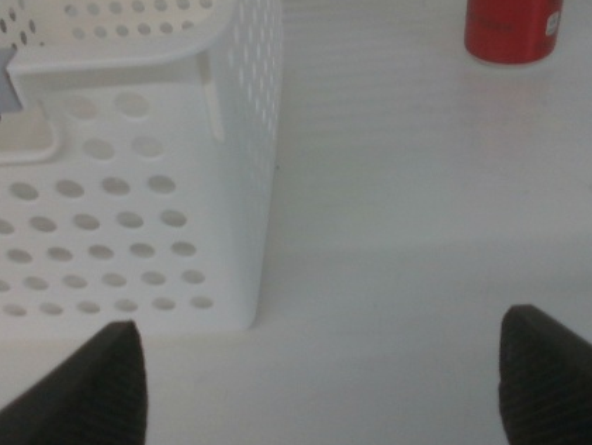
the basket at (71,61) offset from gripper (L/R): left by 6.4 centimeters
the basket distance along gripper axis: 6.6 centimeters
